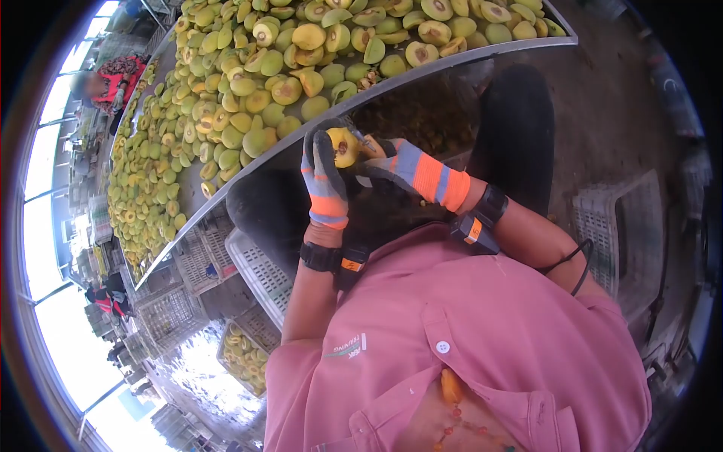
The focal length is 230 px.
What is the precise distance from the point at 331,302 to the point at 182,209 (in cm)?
71.9

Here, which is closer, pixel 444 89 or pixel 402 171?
pixel 402 171

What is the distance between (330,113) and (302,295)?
1.007 feet

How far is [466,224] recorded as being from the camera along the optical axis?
250 mm

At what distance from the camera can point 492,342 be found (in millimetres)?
152

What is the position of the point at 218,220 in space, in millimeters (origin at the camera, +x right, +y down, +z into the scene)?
(-659, -82, 873)

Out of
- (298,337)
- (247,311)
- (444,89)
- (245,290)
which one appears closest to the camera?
(298,337)

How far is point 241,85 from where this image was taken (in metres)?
0.355

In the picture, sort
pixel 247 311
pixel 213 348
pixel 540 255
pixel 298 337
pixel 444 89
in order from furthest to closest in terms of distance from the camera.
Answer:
pixel 213 348, pixel 247 311, pixel 444 89, pixel 298 337, pixel 540 255

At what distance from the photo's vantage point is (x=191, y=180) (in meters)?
0.571

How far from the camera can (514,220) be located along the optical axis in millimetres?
252

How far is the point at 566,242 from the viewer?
234 mm

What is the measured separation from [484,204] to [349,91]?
0.303 m

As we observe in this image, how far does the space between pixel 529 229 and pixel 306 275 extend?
322 millimetres

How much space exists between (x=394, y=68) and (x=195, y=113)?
53.3cm

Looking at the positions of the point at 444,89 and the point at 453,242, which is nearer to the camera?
the point at 453,242

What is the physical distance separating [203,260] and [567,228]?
1818 mm

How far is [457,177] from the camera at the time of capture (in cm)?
26.0

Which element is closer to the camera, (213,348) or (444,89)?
(444,89)

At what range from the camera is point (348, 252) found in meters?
0.325

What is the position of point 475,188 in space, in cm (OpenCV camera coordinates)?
(13.4, -6.3, 25.9)

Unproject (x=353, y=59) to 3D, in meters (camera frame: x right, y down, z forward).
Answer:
(-0.027, -0.363, 0.364)

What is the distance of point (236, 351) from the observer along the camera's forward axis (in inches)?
35.86
